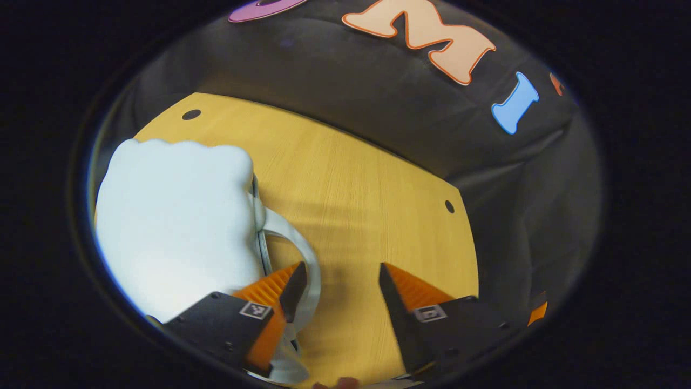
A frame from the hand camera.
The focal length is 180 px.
Operator: Depth reading at the table located at column 351, row 178 in inches? No need to be exact. Don't use digits.
Robot: Fifteen inches.
Operator: Which one is more distant from the lens: the spot at column 256, row 82 or the spot at column 339, row 275?
Robot: The spot at column 256, row 82.
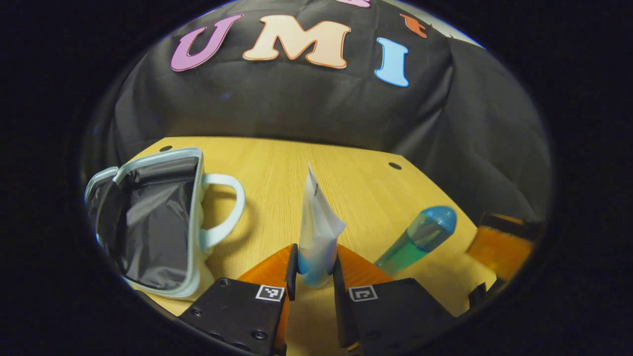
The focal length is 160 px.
Operator: Depth reading at the spot at column 285, row 119 in inches? No need to be exact. Don't use digits.
Robot: Nineteen inches.
Operator: Which one is more distant from the lens: the spot at column 219, row 144 or the spot at column 374, row 275?
Robot: The spot at column 219, row 144.
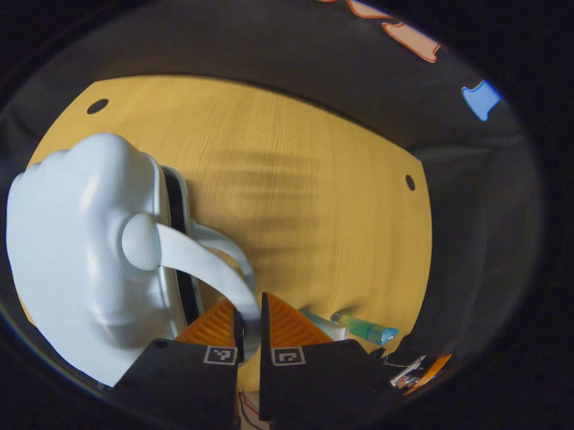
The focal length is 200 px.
Operator: Depth reading at the table located at column 305, row 197 in inches? No need to be exact. Don't use digits.
Robot: Thirteen inches.
Operator: Which one is more distant from the lens: the spot at column 175, row 176 or the spot at column 224, row 160?
Robot: The spot at column 224, row 160.
